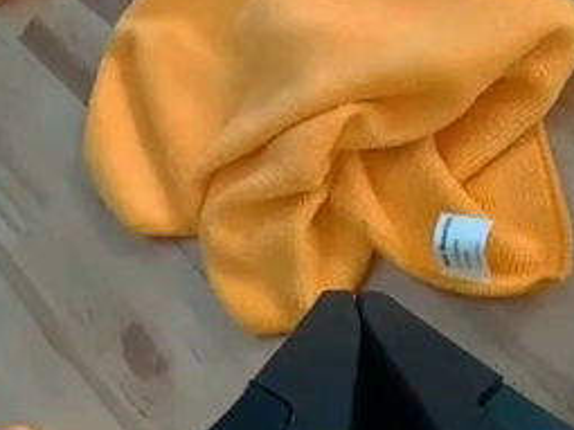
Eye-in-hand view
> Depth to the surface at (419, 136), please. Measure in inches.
11.7 in.
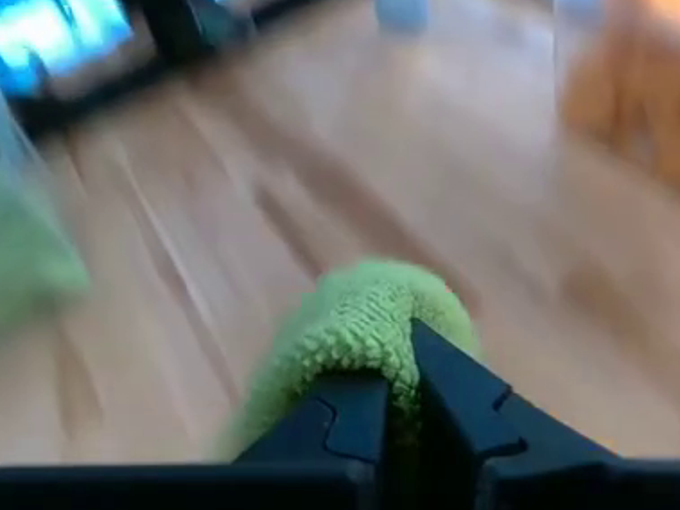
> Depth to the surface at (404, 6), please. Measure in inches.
24.7 in.
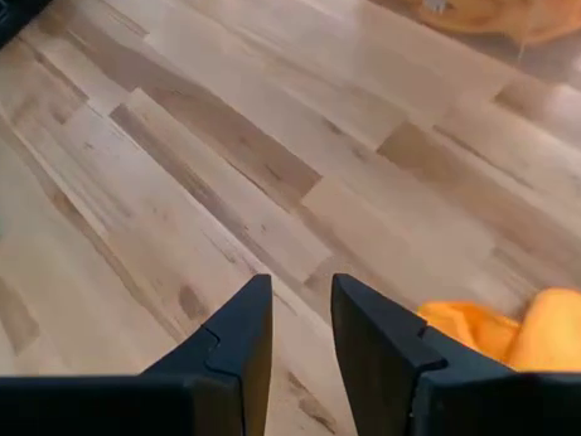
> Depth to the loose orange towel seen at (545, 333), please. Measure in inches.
9.9 in.
